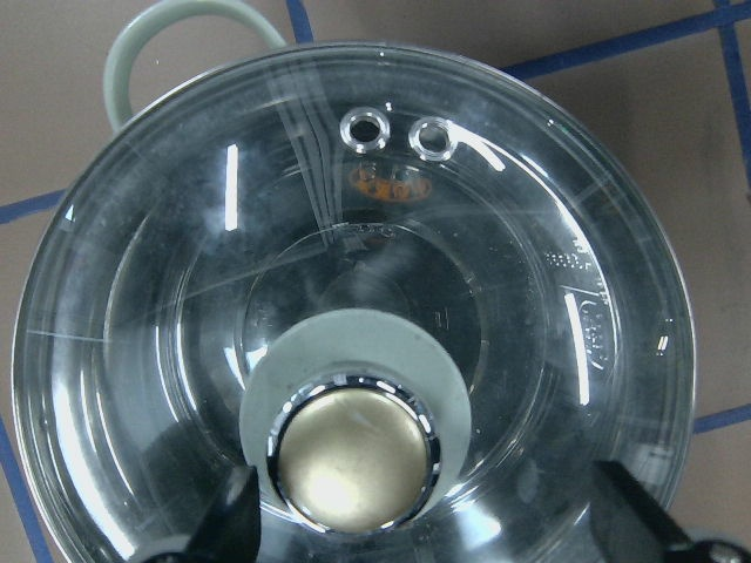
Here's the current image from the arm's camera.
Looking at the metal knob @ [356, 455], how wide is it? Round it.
4 centimetres.
